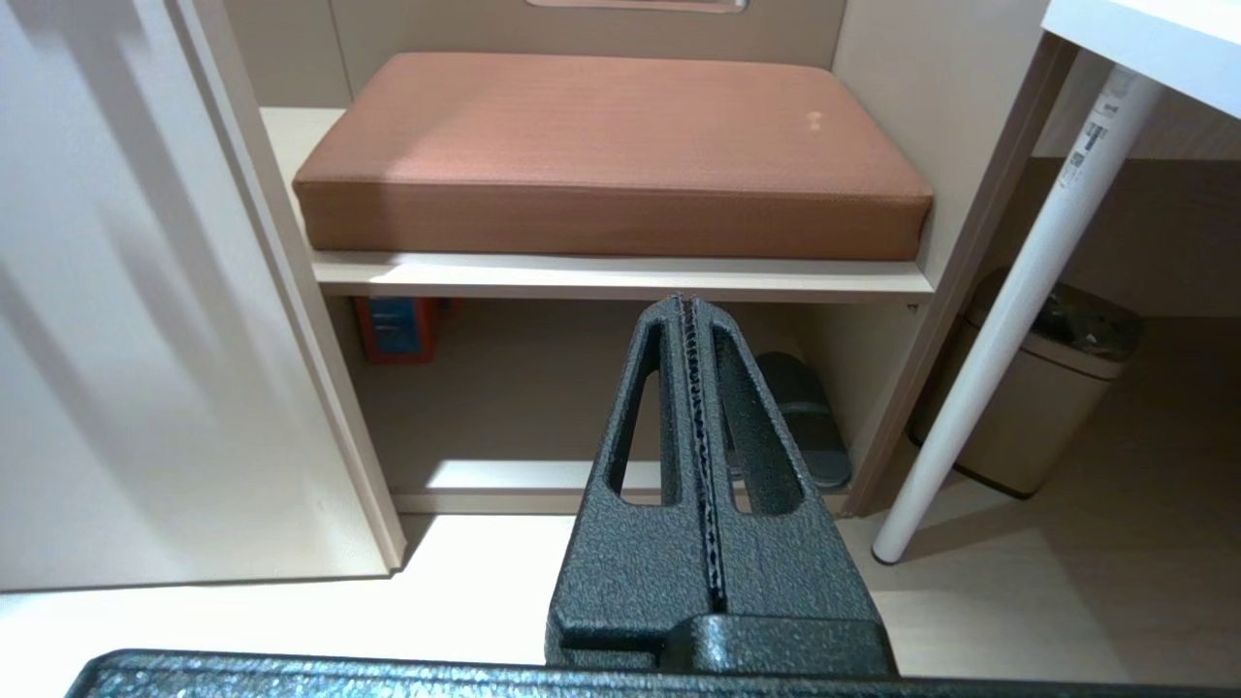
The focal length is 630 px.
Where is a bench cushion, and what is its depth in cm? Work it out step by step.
Location: (612, 146)
Edge pixels: (313, 150), (906, 162)
Apparent span = √((906 - 313)² + (162 - 150)²) = 593 px
Real span ≈ 68.1 cm
Distance from the camera = focal length · real span / apparent span = 630 · 68.1 / 593 = 72.3 cm
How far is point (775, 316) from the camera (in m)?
1.219
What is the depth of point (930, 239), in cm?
70.1
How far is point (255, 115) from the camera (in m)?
0.500
